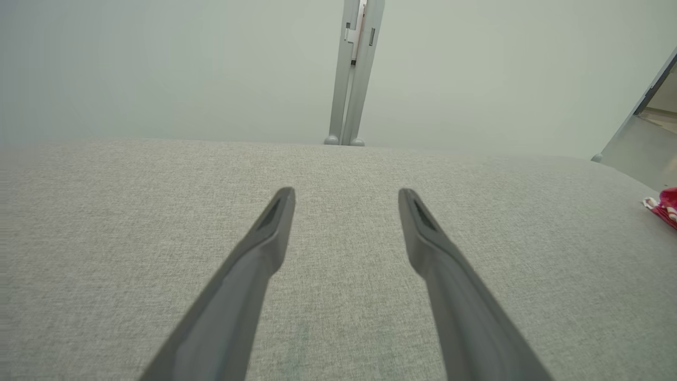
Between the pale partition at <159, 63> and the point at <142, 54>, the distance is 3.4 centimetres.
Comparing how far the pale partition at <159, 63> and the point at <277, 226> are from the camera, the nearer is the point at <277, 226>.
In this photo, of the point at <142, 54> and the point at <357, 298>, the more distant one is the point at <142, 54>.
